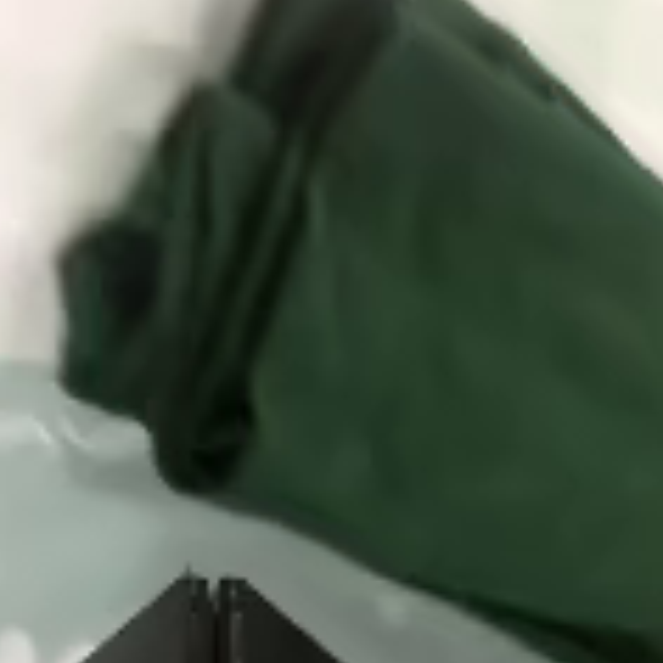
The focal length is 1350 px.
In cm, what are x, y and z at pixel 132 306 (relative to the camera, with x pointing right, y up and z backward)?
(-5.4, 0.7, -36.4)

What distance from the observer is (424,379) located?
40.8cm

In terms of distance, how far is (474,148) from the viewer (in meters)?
0.414

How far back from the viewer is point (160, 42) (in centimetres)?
37.8

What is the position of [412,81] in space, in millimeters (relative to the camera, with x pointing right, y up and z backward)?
(24, 73, -404)

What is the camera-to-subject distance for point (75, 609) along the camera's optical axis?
0.348 m

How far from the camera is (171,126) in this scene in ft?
1.239

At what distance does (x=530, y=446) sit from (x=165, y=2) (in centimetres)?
17.3

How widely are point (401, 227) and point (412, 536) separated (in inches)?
3.65

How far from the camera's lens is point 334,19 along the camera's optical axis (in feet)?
1.313

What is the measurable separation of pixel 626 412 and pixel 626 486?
2.4 centimetres

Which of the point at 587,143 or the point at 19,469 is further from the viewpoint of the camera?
the point at 587,143

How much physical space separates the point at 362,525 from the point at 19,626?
0.357 ft

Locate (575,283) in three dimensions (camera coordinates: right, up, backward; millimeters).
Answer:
(77, 15, -435)

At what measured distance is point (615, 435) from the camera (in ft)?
1.454

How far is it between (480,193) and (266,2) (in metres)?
0.085

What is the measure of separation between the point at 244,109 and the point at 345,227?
45 millimetres

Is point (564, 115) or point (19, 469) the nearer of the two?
point (19, 469)

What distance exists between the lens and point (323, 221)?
39.1 cm

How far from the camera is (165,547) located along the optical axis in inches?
14.37
